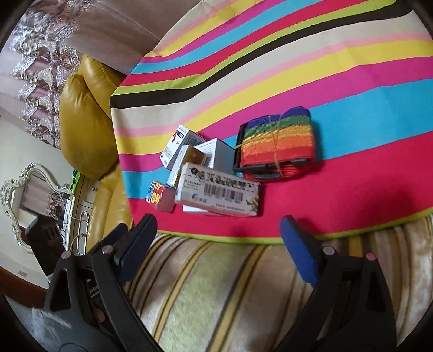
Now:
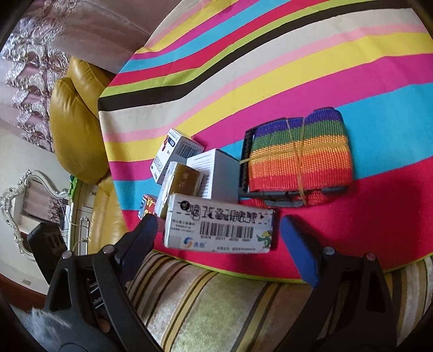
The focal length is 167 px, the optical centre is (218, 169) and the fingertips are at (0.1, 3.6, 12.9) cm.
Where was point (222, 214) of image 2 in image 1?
[220, 180]
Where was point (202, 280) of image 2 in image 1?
[195, 255]
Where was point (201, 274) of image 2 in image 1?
[194, 249]
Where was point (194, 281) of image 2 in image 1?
[187, 258]
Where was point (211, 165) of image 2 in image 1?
[213, 150]
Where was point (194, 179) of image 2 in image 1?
[200, 159]
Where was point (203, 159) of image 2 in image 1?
[207, 146]
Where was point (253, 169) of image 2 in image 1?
[244, 151]
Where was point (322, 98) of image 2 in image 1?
[301, 101]
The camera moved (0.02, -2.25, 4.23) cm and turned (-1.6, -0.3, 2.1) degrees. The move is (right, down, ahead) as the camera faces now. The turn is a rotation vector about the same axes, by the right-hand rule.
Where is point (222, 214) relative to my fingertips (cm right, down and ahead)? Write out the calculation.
In image 1: (220, 180)
Lens distortion: small
Without the rotation = (220, 180) rotated by (1.6, 0.3, -2.1) degrees = (221, 175)
Shift in y = 175 - 214 = -39 px
Pixels from centre = 175 - 169 = 6 px
Depth = (focal length * move down - pixels from centre * move ahead) / shift = (167 * (-2.25) - 6 * 4.23) / (-39) = (-375.75 - 25.38) / (-39) = -401.13 / (-39) = 10.3 cm
Right of the camera = (x - centre x) * depth / focal length = (222 - 218) * 10.3 / 167 = 0.2 cm
Down from the camera = (y - centre y) * depth / focal length = (214 - 169) * 10.3 / 167 = 2.8 cm
From the fingertips = (right, down, depth) - fingertips = (0.2, 2.8, 10.3) - (0.1, 3.6, 12.9) = (0.1, -0.8, -2.6) cm
Between the fingers? maybe
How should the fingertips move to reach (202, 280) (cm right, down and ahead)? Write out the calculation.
In image 1: (195, 255)
Lens distortion: too large to triangulate
Depth by eye ~ 13.3 cm
Right of the camera ~ -1.6 cm
Down from the camera ~ 10.6 cm
From the fingertips = (right, down, depth) - fingertips = (-1.6, 10.6, 13.3) - (0.1, 3.6, 12.9) = (-1.7, 7.0, 0.4) cm
Between the fingers? no
